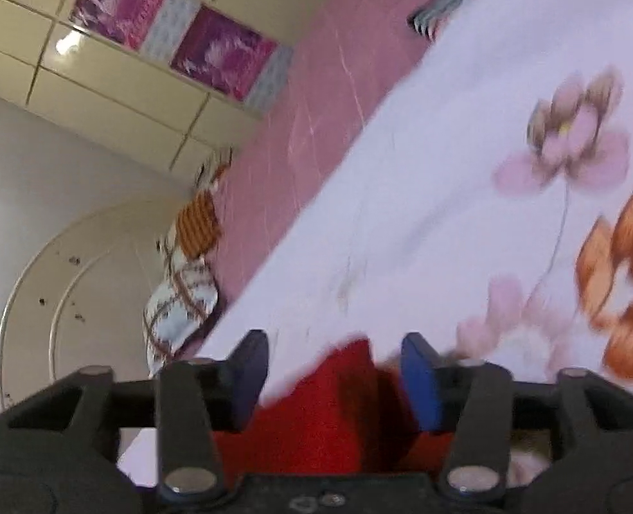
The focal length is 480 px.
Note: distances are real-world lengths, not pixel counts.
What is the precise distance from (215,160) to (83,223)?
35.10 inches

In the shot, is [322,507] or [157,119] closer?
[322,507]

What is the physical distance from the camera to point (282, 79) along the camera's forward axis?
2.47 meters

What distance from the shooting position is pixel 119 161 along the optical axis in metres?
2.58

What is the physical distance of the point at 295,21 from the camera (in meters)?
2.26

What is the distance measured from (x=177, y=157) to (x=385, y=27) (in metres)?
1.98

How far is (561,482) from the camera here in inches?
2.19

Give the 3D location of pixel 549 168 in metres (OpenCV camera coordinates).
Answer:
(0.083, -0.031, 0.156)

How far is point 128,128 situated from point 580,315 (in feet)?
9.14

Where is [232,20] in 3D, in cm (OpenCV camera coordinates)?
(-43.7, -119.9, 223.0)

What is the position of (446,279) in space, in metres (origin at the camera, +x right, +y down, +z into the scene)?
(0.052, 0.009, 0.188)

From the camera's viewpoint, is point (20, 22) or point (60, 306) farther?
point (20, 22)

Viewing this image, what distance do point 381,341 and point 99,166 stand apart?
103.21 inches

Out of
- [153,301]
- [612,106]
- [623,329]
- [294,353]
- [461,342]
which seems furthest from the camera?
[153,301]

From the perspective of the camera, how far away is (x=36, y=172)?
2.15 metres

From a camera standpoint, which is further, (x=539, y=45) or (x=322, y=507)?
(x=539, y=45)

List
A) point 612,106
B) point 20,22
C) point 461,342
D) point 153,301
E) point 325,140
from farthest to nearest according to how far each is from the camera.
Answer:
point 20,22 → point 153,301 → point 325,140 → point 461,342 → point 612,106

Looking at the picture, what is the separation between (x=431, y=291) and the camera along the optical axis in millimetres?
193

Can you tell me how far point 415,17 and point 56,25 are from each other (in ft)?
7.09

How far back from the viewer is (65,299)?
1.73m

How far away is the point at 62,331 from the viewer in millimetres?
1618

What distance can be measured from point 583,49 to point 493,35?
6.8 cm

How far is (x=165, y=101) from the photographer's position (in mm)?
2470
